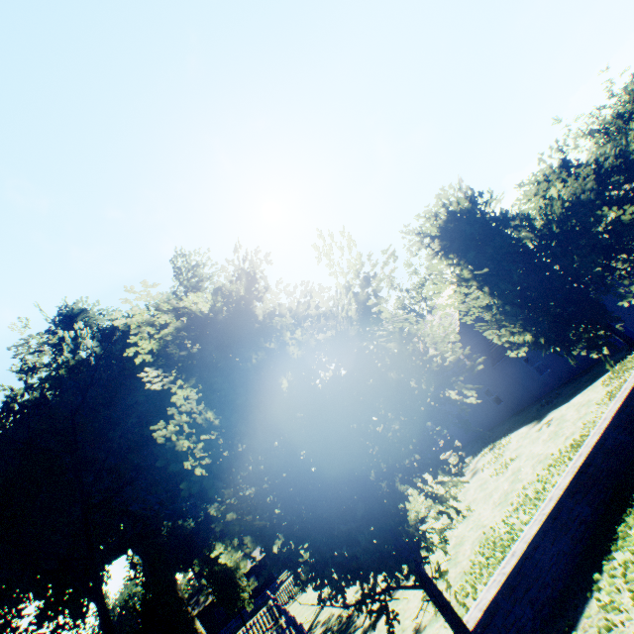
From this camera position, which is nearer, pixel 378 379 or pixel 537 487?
pixel 378 379

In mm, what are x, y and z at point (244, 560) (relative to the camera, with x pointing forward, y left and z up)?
(4348, 999, -3335)

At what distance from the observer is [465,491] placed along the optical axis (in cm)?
1566

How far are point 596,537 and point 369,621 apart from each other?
28.1 ft

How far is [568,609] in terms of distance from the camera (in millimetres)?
5098

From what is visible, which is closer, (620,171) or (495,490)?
(620,171)

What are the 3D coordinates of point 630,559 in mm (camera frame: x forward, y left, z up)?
(5023, -4968, -3838)

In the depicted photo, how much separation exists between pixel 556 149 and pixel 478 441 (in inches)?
845

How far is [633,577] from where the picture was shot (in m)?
4.65

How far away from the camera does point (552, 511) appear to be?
627 cm

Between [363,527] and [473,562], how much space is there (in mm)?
7587

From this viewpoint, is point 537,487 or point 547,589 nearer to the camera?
point 547,589

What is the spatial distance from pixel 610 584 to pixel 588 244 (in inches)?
280

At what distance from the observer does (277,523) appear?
3.93 metres

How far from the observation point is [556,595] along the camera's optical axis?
5.44 metres

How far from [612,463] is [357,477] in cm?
691

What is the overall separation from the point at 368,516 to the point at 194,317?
378cm

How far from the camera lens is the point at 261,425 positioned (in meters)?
4.45

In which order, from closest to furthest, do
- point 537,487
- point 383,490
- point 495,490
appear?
point 383,490 → point 537,487 → point 495,490

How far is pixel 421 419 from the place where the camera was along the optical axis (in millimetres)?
3938

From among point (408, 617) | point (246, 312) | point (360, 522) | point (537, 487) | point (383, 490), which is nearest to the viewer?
point (360, 522)

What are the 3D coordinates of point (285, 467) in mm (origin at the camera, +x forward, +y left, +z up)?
(4426, 436, -2095)

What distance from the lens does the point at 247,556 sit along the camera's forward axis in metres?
4.36
